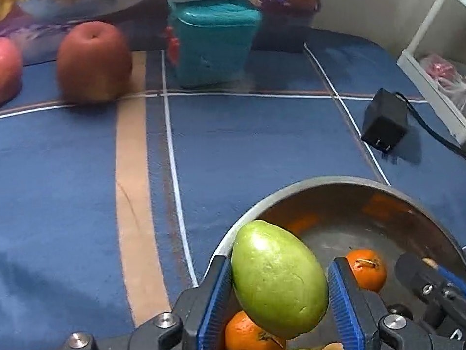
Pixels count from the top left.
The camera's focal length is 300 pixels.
I need the width of the green fruit near (280, 283). In cm, please.
3.6
If you measured straight from the teal box near (212, 35) to the green fruit near (280, 283) with a ruler, what would you get, in cm?
22.5
Which one is farther, camera-wise: the teal box near (212, 35) or the green fruit near (280, 283)?
teal box
